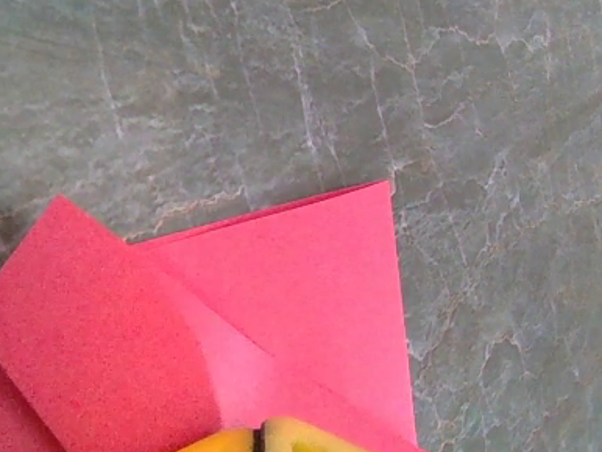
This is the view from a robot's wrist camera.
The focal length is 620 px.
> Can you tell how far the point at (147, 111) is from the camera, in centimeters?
Depth: 8.3 cm.
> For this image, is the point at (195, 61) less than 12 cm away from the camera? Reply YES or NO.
YES.
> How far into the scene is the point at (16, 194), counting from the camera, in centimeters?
That's 7.0 cm.
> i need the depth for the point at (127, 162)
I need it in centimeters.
It's roughly 8.1 cm from the lens.
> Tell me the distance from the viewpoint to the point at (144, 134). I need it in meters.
Roughly 0.083 m.
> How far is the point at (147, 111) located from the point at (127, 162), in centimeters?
It's about 0.8 cm.
